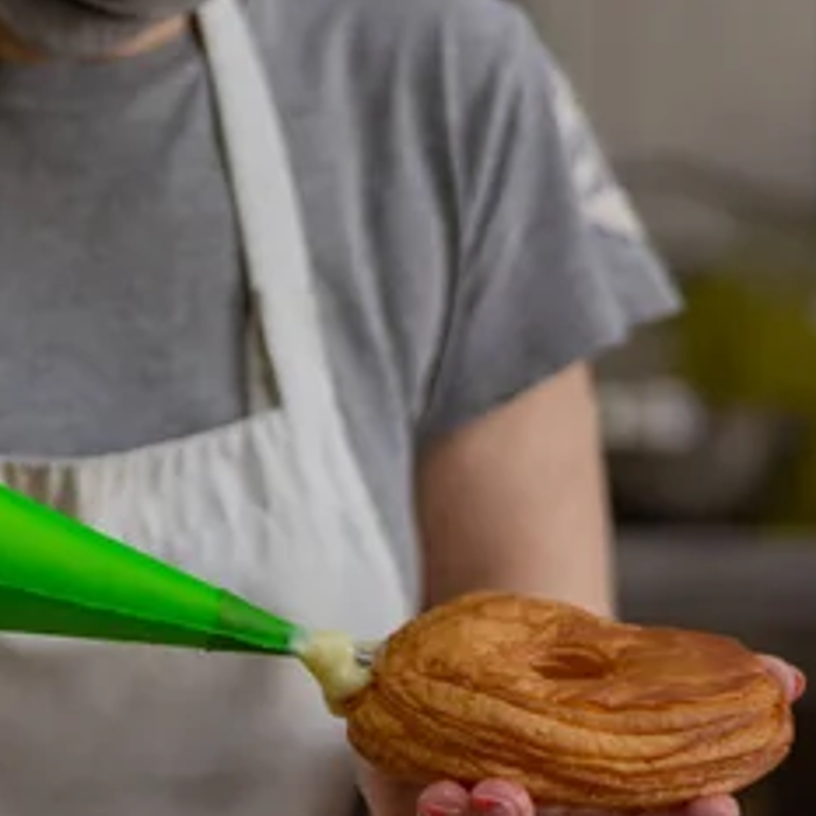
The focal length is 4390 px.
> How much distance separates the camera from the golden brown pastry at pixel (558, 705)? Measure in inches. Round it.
The camera is 56 in from the golden brown pastry at pixel (558, 705).
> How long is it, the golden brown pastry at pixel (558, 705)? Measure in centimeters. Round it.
It's 16 cm long.
